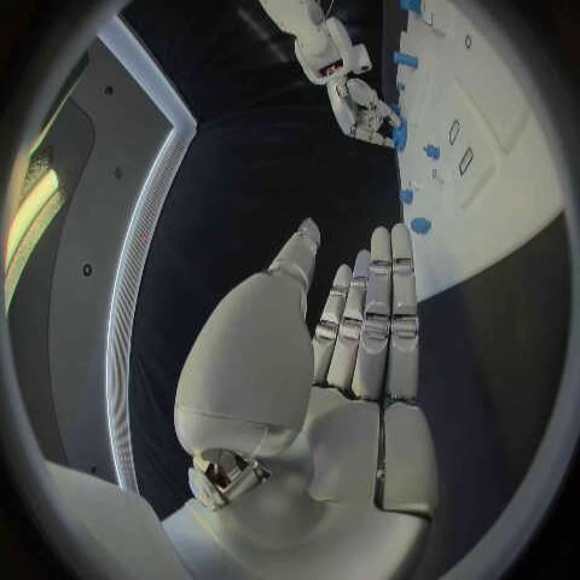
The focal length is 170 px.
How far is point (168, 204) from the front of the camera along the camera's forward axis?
3.498 feet

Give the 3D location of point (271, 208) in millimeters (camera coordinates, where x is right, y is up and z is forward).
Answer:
(-101, 311, 730)

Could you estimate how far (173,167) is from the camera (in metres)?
1.130

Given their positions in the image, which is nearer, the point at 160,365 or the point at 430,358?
the point at 430,358

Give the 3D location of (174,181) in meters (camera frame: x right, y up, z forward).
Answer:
(-1.048, 0.780, 1.120)

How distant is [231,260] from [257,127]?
0.797 m

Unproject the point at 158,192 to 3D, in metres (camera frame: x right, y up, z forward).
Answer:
(-1.171, 0.693, 1.063)

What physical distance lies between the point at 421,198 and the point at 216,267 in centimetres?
81.1

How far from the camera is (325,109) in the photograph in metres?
0.778

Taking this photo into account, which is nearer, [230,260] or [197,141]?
[230,260]

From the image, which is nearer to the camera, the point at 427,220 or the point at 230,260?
the point at 427,220

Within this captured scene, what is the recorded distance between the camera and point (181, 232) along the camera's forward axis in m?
0.918

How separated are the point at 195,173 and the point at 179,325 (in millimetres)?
925

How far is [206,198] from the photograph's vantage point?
90.3cm

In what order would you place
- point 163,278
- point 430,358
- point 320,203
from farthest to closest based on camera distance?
point 163,278 → point 320,203 → point 430,358

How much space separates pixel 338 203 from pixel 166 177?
59.68 inches

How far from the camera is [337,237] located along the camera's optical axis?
2.121ft

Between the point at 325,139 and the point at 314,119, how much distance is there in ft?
0.652

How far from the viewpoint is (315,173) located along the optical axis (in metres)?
0.690

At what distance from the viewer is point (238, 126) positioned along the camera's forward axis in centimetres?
98.5

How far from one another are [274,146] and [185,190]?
74.7 centimetres

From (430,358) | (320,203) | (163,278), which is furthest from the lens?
(163,278)

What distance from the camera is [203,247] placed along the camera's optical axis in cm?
82.2
